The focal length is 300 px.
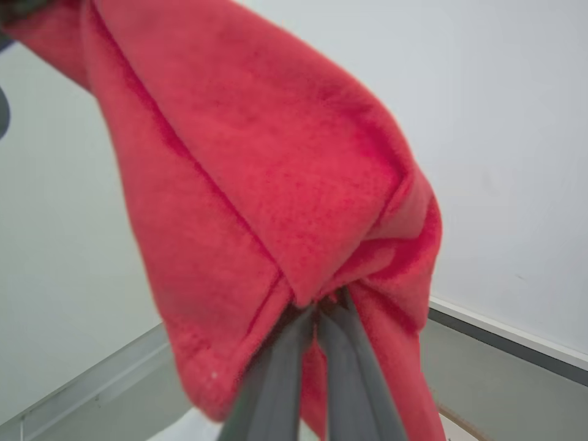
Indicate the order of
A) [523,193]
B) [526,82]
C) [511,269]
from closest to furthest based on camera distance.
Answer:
[526,82]
[523,193]
[511,269]

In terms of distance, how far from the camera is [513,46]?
0.387m

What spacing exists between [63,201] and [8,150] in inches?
4.47

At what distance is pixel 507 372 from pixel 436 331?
16.4cm

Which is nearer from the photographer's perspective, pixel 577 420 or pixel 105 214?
pixel 577 420

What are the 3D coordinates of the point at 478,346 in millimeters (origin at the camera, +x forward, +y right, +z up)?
(589, 395, -269)

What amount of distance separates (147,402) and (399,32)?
86.7 centimetres

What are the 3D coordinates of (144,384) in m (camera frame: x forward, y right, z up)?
(0.686, -0.347, -0.379)

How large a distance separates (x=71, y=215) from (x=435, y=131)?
70.5 centimetres

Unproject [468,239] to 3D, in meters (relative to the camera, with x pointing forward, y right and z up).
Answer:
(0.564, 0.344, -0.035)

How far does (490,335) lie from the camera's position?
60.1cm

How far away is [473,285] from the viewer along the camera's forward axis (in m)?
0.600

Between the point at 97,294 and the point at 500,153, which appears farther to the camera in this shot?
the point at 97,294

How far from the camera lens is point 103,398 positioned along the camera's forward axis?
0.662m

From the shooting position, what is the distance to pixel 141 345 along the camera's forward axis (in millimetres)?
735

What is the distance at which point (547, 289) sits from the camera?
0.483 meters

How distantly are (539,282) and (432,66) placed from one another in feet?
1.373

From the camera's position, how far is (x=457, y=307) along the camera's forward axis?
648 mm

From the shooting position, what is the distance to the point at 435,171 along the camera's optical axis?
0.556 m

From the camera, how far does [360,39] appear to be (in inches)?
22.13

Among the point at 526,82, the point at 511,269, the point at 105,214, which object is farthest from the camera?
the point at 105,214

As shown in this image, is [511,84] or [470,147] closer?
[511,84]

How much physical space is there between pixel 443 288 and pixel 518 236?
0.226 meters
